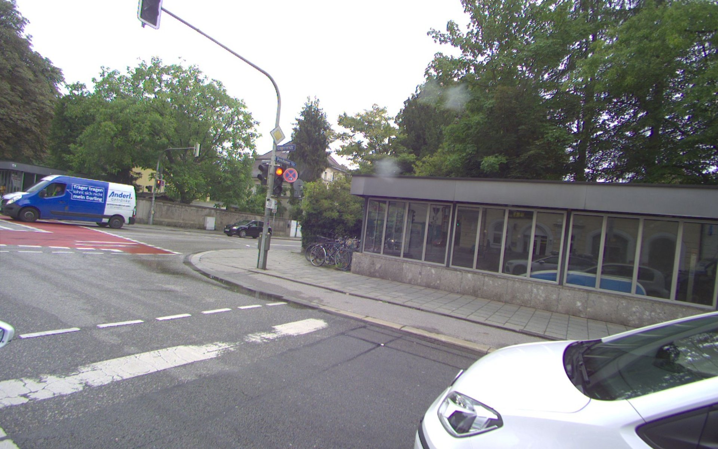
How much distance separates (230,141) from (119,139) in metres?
10.7

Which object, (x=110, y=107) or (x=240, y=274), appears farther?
(x=110, y=107)

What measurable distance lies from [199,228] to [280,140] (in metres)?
22.9

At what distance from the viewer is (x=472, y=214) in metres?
14.0

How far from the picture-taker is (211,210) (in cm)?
3194

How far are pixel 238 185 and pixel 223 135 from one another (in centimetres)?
424

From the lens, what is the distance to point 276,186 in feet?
36.0

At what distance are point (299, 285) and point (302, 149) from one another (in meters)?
39.8

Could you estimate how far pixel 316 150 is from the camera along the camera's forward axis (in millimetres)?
47805

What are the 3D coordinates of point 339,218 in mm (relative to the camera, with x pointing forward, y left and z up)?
(17328, 974, 714)

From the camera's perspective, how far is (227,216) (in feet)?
109

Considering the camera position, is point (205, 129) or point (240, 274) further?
point (205, 129)

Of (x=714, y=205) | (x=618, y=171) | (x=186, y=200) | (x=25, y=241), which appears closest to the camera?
(x=714, y=205)

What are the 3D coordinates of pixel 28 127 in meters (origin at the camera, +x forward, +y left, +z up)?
(36.22, 32.63, 10.11)

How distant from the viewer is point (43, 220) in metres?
17.7

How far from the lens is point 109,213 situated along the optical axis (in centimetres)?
1998

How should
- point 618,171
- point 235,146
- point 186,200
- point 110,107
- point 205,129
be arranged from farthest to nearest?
point 235,146, point 186,200, point 205,129, point 110,107, point 618,171

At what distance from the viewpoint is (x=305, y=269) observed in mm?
11976

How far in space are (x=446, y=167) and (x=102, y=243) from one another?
12541mm

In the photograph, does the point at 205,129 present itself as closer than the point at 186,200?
Yes

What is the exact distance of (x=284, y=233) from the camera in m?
39.8

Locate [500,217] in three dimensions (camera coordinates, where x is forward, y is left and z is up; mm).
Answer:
(13538, -5112, 583)

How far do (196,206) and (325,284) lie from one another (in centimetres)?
2499
